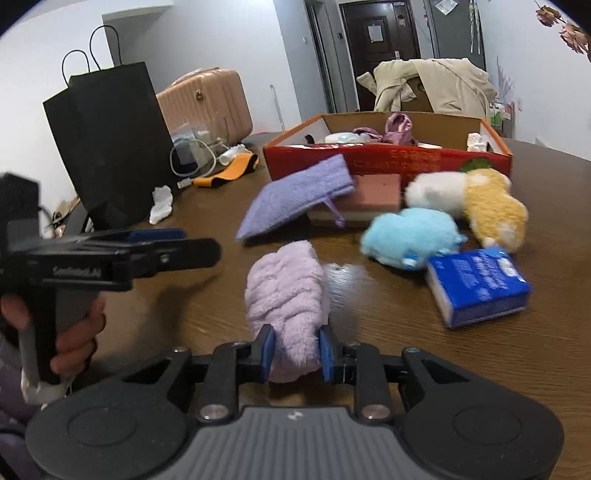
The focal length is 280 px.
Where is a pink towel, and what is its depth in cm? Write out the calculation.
Location: (286, 294)
Endpoints: (250, 327), (329, 298)
Span in the image = sqrt((329 - 250)**2 + (327 - 298)**2) = 84 px
Real span ~ 4.8 cm
Distance = focal length * real span / span in the image = 280 * 4.8 / 84 = 16.0 cm
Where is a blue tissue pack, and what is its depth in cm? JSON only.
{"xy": [475, 285], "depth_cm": 16.4}
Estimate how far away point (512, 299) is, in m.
0.153
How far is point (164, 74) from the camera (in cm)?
272.4
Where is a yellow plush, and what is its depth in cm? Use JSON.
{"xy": [497, 217], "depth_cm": 18.9}
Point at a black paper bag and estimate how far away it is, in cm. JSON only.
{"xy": [109, 130], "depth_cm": 37.0}
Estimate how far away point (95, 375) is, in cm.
19.8
